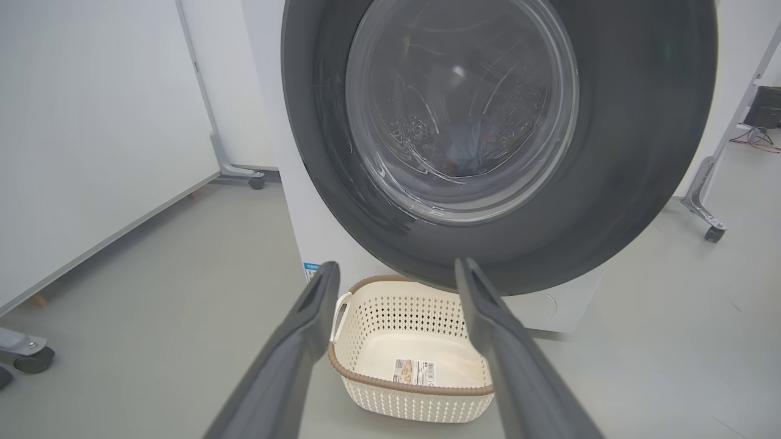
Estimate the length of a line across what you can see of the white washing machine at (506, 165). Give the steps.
Actual span ~ 56.3 cm
Edges: (278, 165), (687, 165)
Span in pixels = 687 - 278 = 409 px
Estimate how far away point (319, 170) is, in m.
0.511
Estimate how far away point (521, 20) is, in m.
0.371
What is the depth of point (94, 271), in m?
0.824
